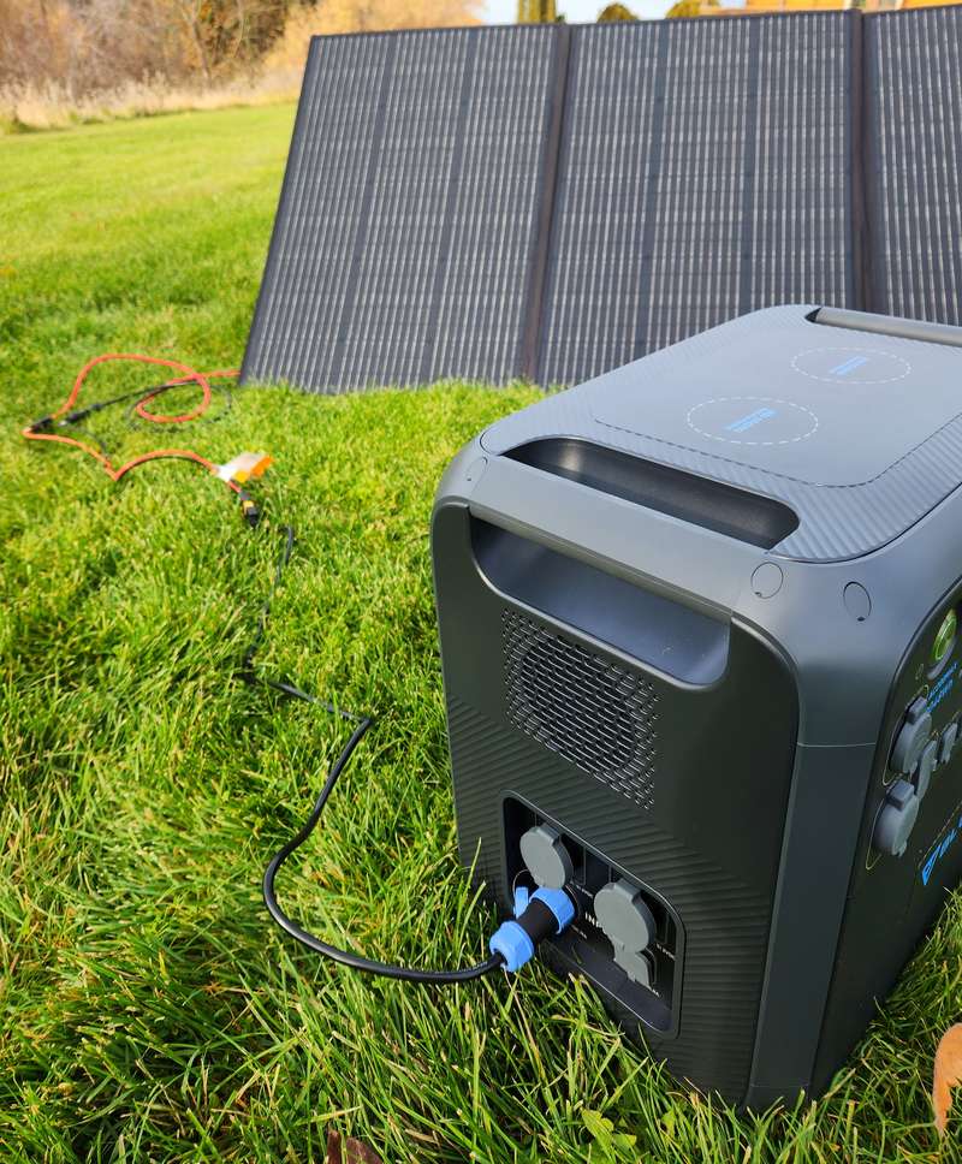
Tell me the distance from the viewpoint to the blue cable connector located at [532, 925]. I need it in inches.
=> 40.4 in
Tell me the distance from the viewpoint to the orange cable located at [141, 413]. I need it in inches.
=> 95.9 in
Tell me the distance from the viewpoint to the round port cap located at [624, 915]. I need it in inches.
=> 37.6 in
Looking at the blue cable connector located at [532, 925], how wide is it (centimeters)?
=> 3.7 cm
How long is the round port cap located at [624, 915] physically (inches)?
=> 2.3 in
